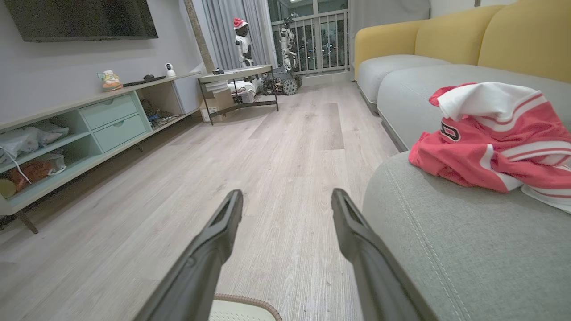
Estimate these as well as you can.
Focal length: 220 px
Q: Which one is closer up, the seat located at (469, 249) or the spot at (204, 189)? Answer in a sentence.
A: In the depth comparison of the seat located at (469, 249) and the spot at (204, 189), the closer one is the seat located at (469, 249).
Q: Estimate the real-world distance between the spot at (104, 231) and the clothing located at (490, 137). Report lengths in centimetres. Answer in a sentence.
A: A straight line from the spot at (104, 231) to the clothing located at (490, 137) would be 136.7 cm long.
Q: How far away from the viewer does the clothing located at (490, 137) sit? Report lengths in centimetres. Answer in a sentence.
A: The clothing located at (490, 137) has a depth from the camera of 31.4 cm.
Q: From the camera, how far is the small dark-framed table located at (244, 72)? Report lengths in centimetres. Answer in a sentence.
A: Relative to the camera, the small dark-framed table located at (244, 72) sits at a depth of 226.9 cm.
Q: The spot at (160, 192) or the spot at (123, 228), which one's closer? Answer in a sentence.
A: Between the spot at (123, 228) and the spot at (160, 192), the one that comes first in depth is the spot at (123, 228).
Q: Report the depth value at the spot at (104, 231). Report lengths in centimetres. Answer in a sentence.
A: The z-distance from the camera to the spot at (104, 231) is 100.2 cm.
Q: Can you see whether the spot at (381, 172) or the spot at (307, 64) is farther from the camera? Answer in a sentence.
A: Measured from the camera, the farther of the spot at (381, 172) and the spot at (307, 64) is the spot at (307, 64).
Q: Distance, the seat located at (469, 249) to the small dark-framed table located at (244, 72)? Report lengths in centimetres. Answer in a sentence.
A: The seat located at (469, 249) and the small dark-framed table located at (244, 72) sit about 232.9 cm from each other.
